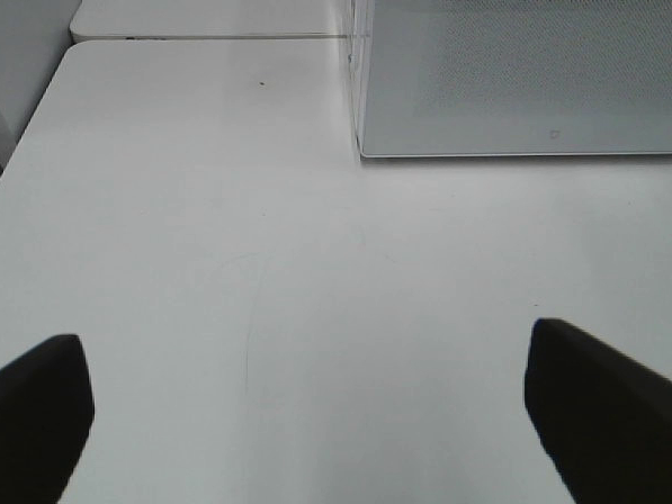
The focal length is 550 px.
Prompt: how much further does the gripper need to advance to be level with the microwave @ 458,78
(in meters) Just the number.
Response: 0.387

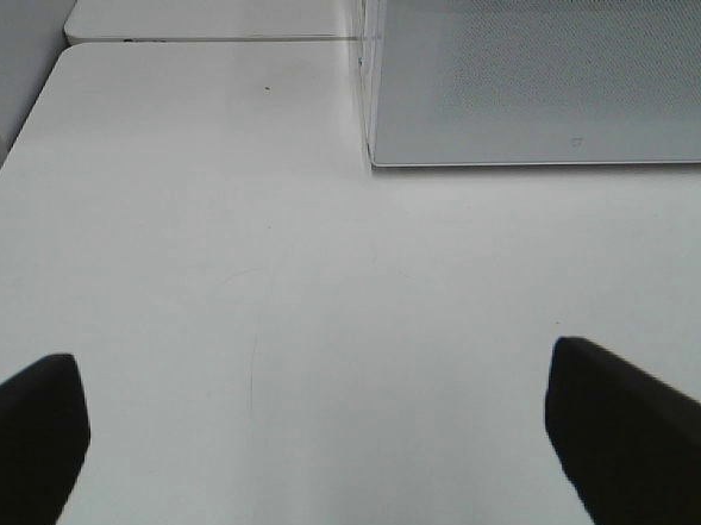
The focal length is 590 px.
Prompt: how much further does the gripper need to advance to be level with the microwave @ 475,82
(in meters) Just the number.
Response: 0.387

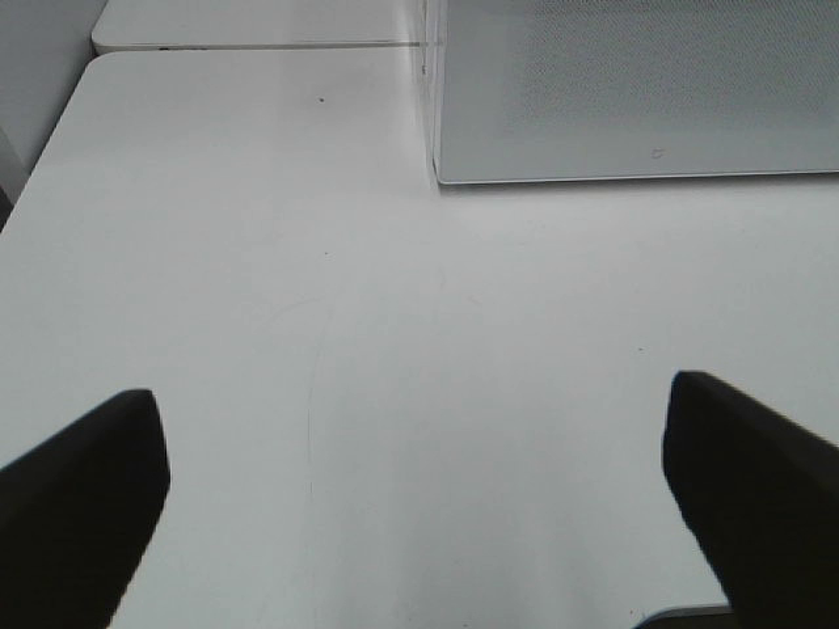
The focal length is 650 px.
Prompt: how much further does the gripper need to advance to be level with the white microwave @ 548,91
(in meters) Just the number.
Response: 0.393

